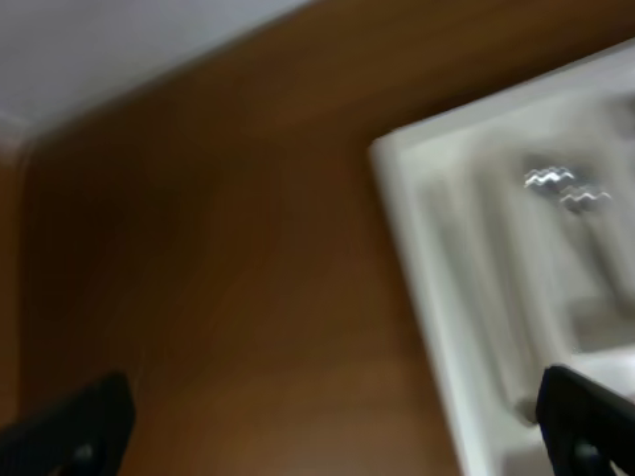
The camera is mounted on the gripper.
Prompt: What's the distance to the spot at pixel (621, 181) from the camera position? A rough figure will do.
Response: It's roughly 0.31 metres from the lens.

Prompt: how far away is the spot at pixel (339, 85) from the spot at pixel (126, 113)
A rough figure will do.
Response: It comes to 0.32 metres.

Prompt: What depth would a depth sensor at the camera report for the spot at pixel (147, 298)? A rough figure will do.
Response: Roughly 0.54 metres from the viewpoint.

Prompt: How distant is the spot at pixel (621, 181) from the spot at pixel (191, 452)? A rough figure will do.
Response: Just about 0.49 metres.

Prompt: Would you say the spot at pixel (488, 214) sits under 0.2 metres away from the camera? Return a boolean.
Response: False

